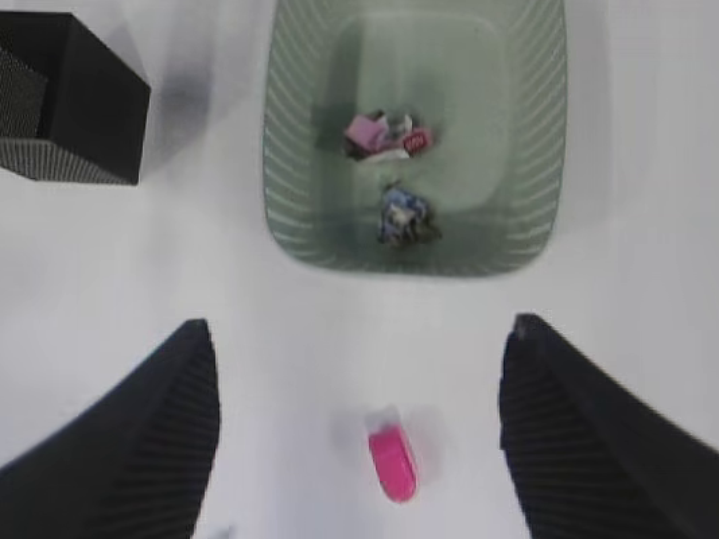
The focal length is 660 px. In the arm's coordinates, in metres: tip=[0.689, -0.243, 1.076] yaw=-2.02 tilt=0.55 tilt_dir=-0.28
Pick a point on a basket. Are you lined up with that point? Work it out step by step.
Basket: at (311, 101)
Going straight down, the gripper lands at: (393, 288)
Error right in the picture ≈ -0.051 m
Error up in the picture ≈ 0.121 m
Picture right, in the arm's axes = (cos(yaw), sin(yaw)) = (cos(-2.02), sin(-2.02)) = (-0.434, -0.901)
Picture up, in the arm's axes = (-sin(yaw), cos(yaw)) = (0.901, -0.434)
Move = error right × picture right + error up × picture up = -0.051 × (-0.434, -0.901) + 0.121 × (0.901, -0.434) = (0.131, -0.007) m
Target = tip + move = (0.689, -0.243) + (0.131, -0.007) = (0.820, -0.250) m
Length of the move = √(0.131² + (-0.007)²) = 0.131 m
Lined up (within 0.02 m)? 0.131 ≥ 0.02, so no
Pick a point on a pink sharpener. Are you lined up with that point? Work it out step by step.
Pink sharpener: at (393, 460)
Going straight down, the gripper lands at: (393, 288)
Error right in the picture ≈ 0.000 m
Error up in the picture ≈ -0.090 m
Picture right, in the arm's axes = (cos(yaw), sin(yaw)) = (cos(-2.02), sin(-2.02)) = (-0.434, -0.901)
Picture up, in the arm's axes = (-sin(yaw), cos(yaw)) = (0.901, -0.434)
Move = error right × picture right + error up × picture up = 0.000 × (-0.434, -0.901) + (-0.090) × (0.901, -0.434) = (-0.081, 0.039) m
Target = tip + move = (0.689, -0.243) + (-0.081, 0.039) = (0.608, -0.204) m
Length of the move = √((-0.081)² + 0.039²) = 0.090 m
Lined up (within 0.02 m)? 0.090 ≥ 0.02, so no
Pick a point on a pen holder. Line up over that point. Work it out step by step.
Pen holder: at (35, 94)
Going straight down, the gripper lands at: (393, 288)
Error right in the picture ≈ -0.231 m
Error up in the picture ≈ 0.127 m
Picture right, in the arm's axes = (cos(yaw), sin(yaw)) = (cos(-2.02), sin(-2.02)) = (-0.434, -0.901)
Picture up, in the arm's axes = (-sin(yaw), cos(yaw)) = (0.901, -0.434)
Move = error right × picture right + error up × picture up = -0.231 × (-0.434, -0.901) + 0.127 × (0.901, -0.434) = (0.215, 0.153) m
Target = tip + move = (0.689, -0.243) + (0.215, 0.153) = (0.904, -0.090) m
Length of the move = √(0.215² + 0.153²) = 0.264 m
Already lined up (within 0.02 m)? 0.264 ≥ 0.02, so no
